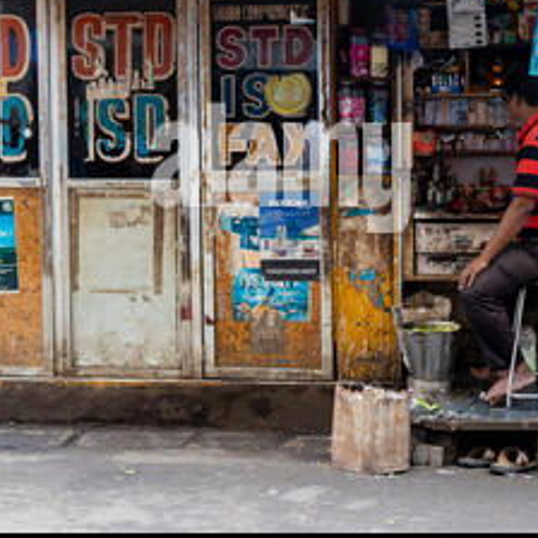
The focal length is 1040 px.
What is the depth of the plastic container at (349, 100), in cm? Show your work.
Edge pixels: (349, 82), (349, 122)
Actual size ≈ 24.0 cm
Size in pixels = 122 - 82 = 40 px
Distance from the camera = focal length * actual size / size in pixels = 1040 * 24.0 / 40 = 624.0 cm
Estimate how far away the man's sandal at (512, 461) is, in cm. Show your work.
Edge pixels: (488, 468), (536, 464)
Actual size ≈ 24.8 cm
Size in pixels = sqrt((536 - 488)^2 + (468 - 464)^2) = 48 px
Distance from the camera = focal length * actual size / size in pixels = 1040 * 24.8 / 48 = 537.3 cm
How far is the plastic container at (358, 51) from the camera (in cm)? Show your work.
Edge pixels: (360, 31), (358, 78)
Actual size ≈ 27.8 cm
Size in pixels = sqrt((360 - 358)^2 + (78 - 31)^2) = 47 px
Distance from the camera = focal length * actual size / size in pixels = 1040 * 27.8 / 47 = 615.1 cm
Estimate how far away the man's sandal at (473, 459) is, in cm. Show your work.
Edge pixels: (457, 459), (495, 459)
Actual size ≈ 20.2 cm
Size in pixels = 495 - 457 = 38 px
Distance from the camera = focal length * actual size / size in pixels = 1040 * 20.2 / 38 = 552.8 cm
